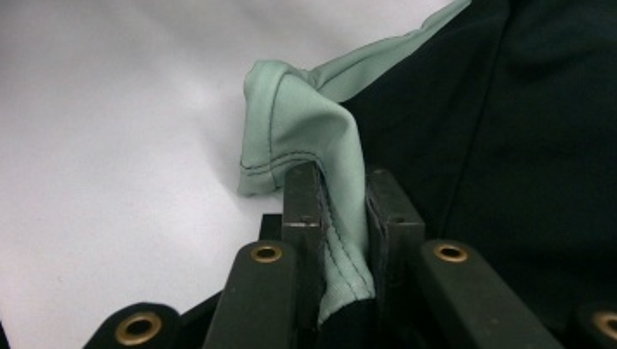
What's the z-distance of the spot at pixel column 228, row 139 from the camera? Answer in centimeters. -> 12.9 cm
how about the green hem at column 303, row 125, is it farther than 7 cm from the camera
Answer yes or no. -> Yes
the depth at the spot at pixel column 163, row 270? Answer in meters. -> 0.106 m
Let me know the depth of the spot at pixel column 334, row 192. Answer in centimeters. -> 9.3 cm
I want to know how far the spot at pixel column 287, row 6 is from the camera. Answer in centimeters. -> 16.5 cm
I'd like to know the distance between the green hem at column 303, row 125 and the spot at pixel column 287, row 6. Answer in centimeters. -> 9.4 cm
